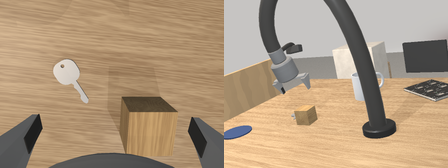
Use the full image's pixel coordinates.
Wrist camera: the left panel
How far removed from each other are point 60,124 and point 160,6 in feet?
0.57

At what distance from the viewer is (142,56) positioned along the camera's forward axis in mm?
210

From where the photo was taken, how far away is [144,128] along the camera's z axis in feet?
0.59

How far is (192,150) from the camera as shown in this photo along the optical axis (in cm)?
24.8

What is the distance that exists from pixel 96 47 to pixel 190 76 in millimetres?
117

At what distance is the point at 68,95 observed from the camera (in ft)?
0.70

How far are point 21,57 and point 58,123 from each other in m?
0.09

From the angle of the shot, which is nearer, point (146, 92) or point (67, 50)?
point (67, 50)

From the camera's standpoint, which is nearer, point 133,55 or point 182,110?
point 133,55

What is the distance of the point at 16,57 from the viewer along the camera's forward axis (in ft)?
0.64

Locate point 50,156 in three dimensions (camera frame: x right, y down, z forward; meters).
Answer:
(-0.076, 0.089, 0.228)

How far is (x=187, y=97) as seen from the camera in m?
0.23

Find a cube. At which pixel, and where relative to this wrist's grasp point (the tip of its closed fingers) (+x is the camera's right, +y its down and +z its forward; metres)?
(147, 126), offset (0.033, 0.015, 0.054)

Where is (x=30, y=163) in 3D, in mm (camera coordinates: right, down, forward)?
(-101, 98, 228)

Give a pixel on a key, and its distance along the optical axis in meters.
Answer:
(69, 76), 0.203 meters

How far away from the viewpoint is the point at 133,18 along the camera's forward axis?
19.9cm

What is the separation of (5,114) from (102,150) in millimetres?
122

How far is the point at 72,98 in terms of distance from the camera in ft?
0.70
